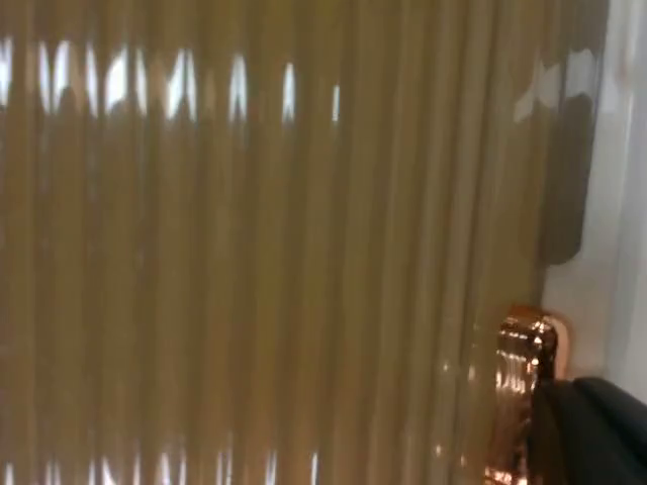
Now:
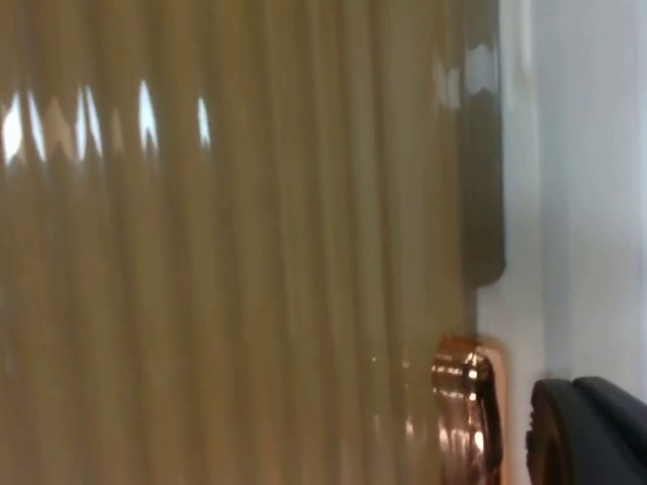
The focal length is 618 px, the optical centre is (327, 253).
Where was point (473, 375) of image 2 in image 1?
[538, 341]
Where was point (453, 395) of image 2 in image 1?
[511, 357]
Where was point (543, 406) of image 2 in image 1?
on the gripper
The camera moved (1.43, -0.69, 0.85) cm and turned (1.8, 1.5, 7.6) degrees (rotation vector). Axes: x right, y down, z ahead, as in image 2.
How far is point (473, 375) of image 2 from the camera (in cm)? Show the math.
Match in image 1: (538, 341)
Lens distortion: small
Without the rotation = (538, 341) rotated by (-1.8, -1.5, -7.6) degrees = (532, 332)
Parallax in x = 532 - 473 = 59 px
Pixels from centre = 532 - 327 = 205 px
Depth = (focal length × move right - pixels from centre × move ahead) / parallax = (618 × 1.43 - 205 × 0.85) / 59 = (883.74 - 174.25) / 59 = 709.49 / 59 = 12.0 cm
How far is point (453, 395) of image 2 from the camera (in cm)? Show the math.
Match in image 1: (511, 357)
Lens distortion: small
Without the rotation = (511, 357) rotated by (-1.8, -1.5, -7.6) degrees = (508, 352)
Parallax in x = 508 - 453 = 55 px
Pixels from centre = 508 - 327 = 181 px
Depth = (focal length × move right - pixels from centre × move ahead) / parallax = (618 × 1.43 - 181 × 0.85) / 55 = (883.74 - 153.85) / 55 = 729.89 / 55 = 13.3 cm
